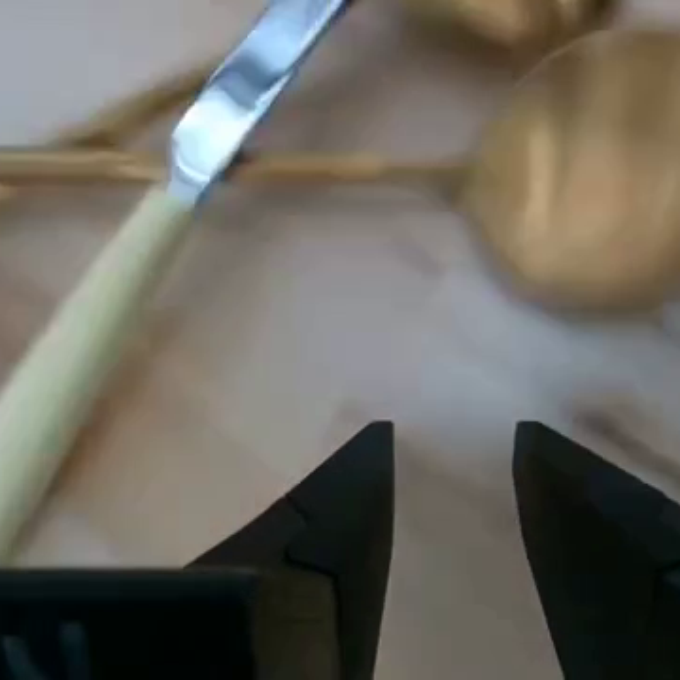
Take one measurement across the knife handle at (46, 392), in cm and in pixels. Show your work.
Real span ≈ 1.7 cm
Endpoints: (16, 370), (83, 419)
Apparent span = sqrt((83 - 16)^2 + (419 - 370)^2) = 83 px
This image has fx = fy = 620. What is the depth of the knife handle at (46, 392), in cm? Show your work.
Distance = focal length * real span / apparent span = 620 * 1.7 / 83 = 12.7 cm
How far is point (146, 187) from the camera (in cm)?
13.7
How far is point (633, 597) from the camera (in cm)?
6.3
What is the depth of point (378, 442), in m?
0.095
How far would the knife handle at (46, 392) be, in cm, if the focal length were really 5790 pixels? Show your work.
Distance = focal length * real span / apparent span = 5790 * 1.7 / 83 = 118.6 cm
